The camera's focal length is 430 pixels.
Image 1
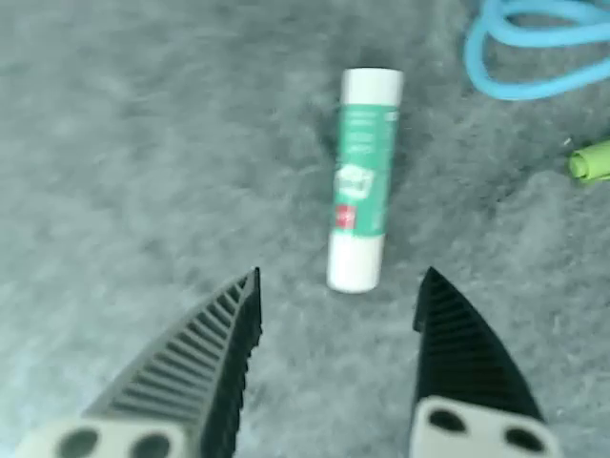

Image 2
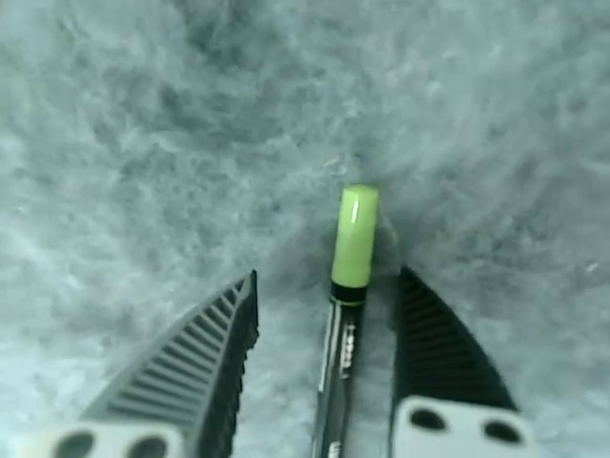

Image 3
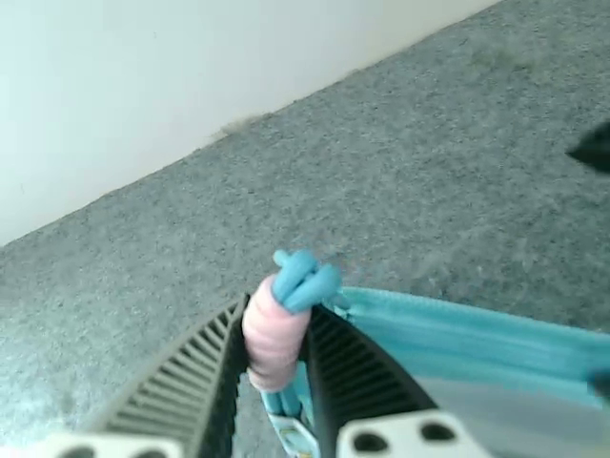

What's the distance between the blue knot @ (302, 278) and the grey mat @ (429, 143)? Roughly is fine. 32 cm.
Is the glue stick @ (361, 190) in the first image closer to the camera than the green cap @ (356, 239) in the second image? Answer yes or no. No.
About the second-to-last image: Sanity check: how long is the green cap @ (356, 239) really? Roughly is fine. 3 cm.
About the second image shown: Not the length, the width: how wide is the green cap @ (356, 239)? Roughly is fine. 1 cm.
